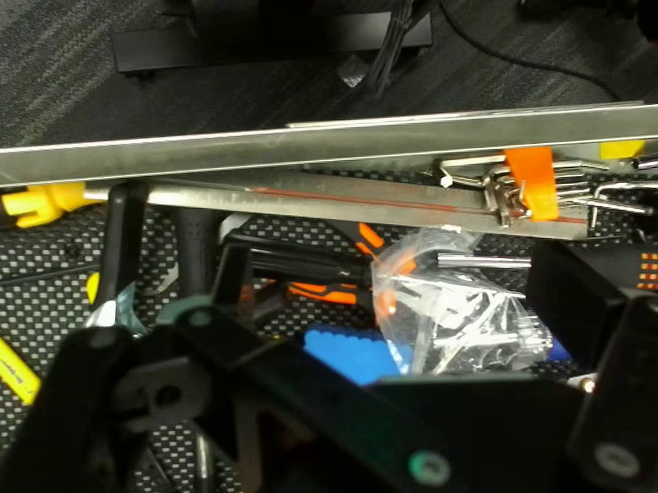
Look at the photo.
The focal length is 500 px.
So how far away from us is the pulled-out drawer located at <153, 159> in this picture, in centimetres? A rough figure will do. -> Roughly 24 centimetres
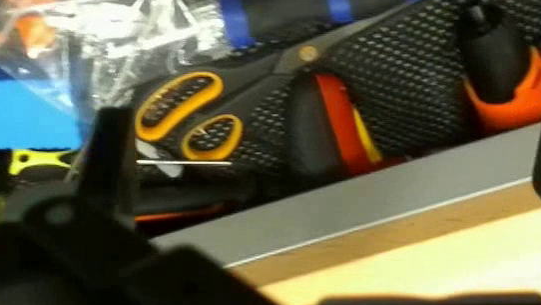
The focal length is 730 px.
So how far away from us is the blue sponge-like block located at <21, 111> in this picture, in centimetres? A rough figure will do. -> Roughly 42 centimetres
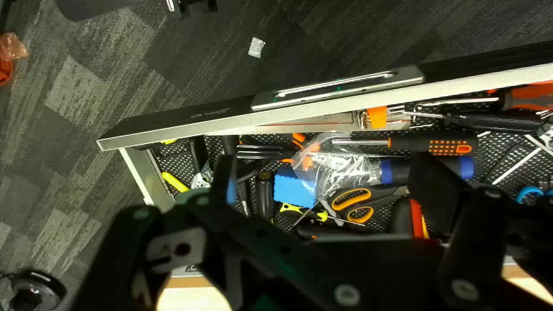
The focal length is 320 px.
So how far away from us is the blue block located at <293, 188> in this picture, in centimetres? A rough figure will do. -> Roughly 47 centimetres
